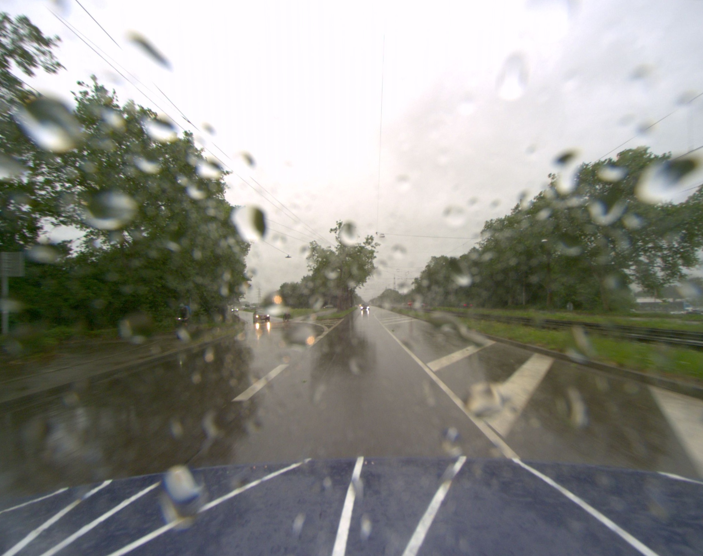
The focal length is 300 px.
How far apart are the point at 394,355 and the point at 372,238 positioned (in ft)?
107

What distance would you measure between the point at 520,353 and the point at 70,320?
21796 mm

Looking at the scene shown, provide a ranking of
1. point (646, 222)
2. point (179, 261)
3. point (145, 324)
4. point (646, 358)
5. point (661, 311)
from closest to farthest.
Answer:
point (646, 358) < point (145, 324) < point (179, 261) < point (646, 222) < point (661, 311)

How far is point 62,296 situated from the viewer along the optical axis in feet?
55.5

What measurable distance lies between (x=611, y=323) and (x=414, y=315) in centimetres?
1584

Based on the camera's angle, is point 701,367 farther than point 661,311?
No

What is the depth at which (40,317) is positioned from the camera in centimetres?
1628

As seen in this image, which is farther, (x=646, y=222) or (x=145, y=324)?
(x=646, y=222)

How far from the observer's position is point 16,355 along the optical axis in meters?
8.92

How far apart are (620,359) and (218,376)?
907 cm

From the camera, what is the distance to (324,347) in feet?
37.5

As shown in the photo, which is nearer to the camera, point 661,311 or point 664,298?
point 661,311

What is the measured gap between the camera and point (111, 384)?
7.04 metres

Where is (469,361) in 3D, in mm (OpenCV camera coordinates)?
(3214, 2274, 7927)

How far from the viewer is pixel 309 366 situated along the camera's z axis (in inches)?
320

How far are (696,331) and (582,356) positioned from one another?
9.54 m

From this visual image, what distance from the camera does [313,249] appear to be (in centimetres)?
4218

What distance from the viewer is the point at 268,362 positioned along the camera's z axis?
8875 mm

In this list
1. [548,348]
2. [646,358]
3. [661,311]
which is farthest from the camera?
[661,311]

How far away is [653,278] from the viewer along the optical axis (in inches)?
1441

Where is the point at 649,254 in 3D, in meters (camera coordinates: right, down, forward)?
(36.78, -2.82, 36.48)

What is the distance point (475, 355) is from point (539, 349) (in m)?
1.76

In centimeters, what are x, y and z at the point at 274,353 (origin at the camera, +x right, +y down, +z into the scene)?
(-270, 267, 1049)
